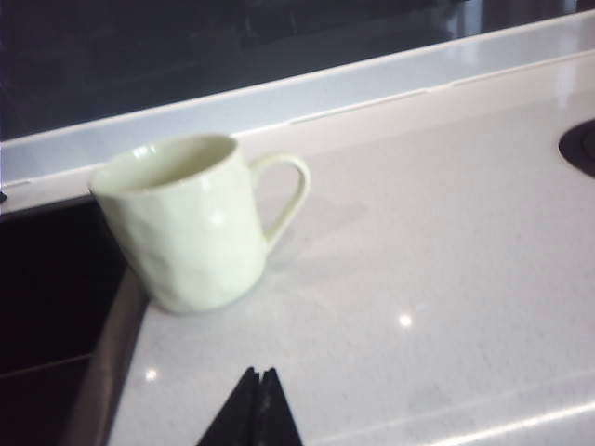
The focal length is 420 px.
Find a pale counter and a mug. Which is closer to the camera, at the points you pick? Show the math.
Pale counter: pixel (446, 233), depth ≈ 29.3 cm
Mug: pixel (191, 218), depth ≈ 22.7 cm
Comparison: 22.7 < 29.3
Answer: mug
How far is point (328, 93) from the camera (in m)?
0.57
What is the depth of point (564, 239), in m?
0.27
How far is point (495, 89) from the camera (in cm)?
55.1
